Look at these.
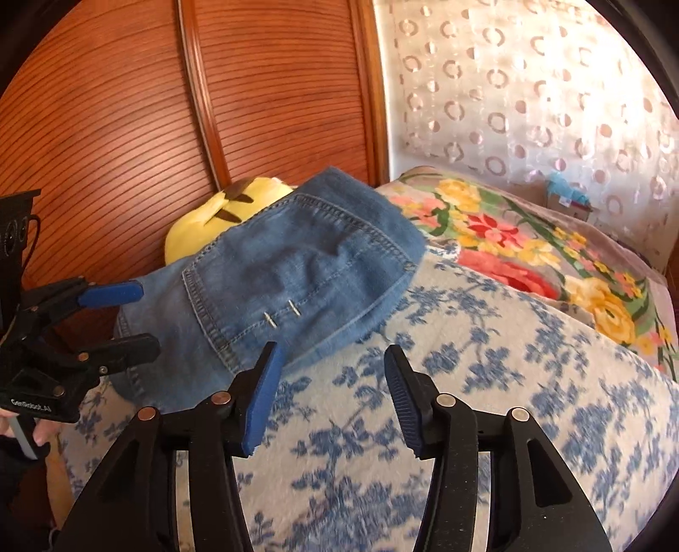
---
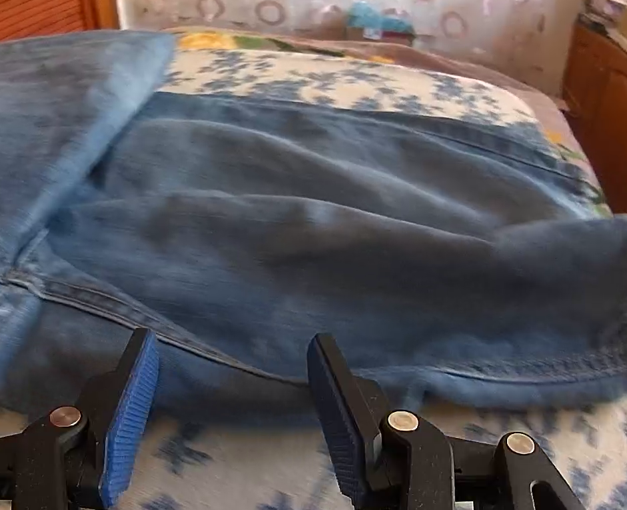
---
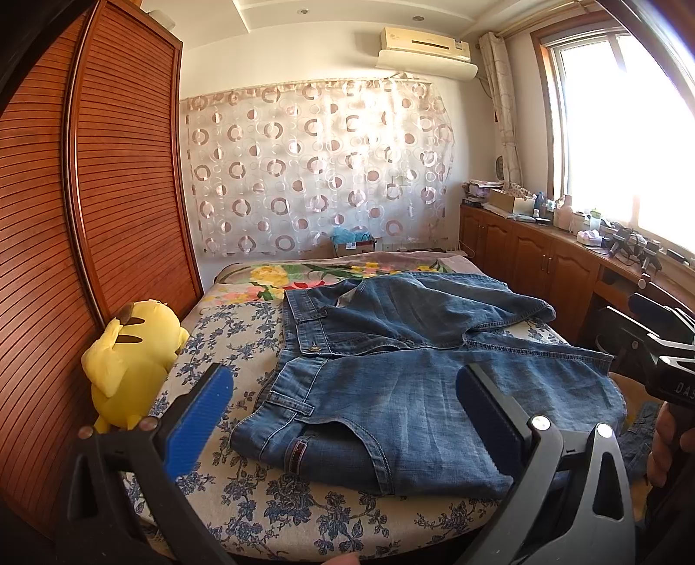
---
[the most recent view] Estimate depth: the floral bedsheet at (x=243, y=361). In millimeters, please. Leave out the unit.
387
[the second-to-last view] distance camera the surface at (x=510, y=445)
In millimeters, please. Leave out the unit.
73
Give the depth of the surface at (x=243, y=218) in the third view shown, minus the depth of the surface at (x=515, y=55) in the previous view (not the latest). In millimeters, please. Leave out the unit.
331
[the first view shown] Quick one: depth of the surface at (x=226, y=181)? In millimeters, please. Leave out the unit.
678
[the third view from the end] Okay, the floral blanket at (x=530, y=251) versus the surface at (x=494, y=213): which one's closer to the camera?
floral blanket at (x=530, y=251)
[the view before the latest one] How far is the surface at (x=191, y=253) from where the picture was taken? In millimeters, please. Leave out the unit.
183
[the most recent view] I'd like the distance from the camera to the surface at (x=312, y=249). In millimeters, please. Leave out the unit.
2234
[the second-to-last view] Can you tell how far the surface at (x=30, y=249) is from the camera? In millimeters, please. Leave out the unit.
150
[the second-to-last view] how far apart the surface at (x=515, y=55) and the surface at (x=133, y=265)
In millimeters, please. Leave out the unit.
2156
